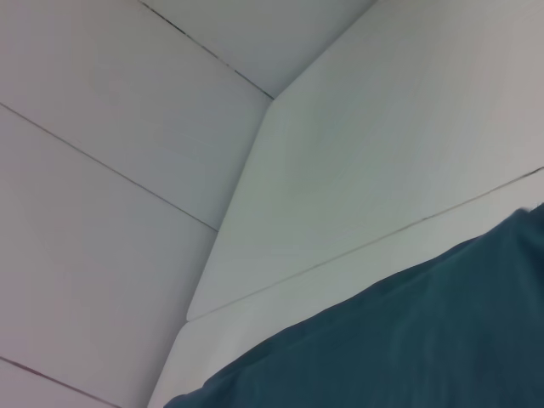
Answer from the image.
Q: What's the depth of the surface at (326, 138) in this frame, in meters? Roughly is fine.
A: 0.82 m
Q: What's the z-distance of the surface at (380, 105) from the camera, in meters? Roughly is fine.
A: 0.71 m
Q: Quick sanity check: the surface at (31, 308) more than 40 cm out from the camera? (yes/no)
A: yes
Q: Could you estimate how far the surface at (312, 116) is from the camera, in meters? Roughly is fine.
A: 0.93 m
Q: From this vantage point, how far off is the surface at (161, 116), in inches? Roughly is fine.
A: 42 in
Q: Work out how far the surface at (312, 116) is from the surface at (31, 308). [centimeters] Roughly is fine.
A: 58 cm
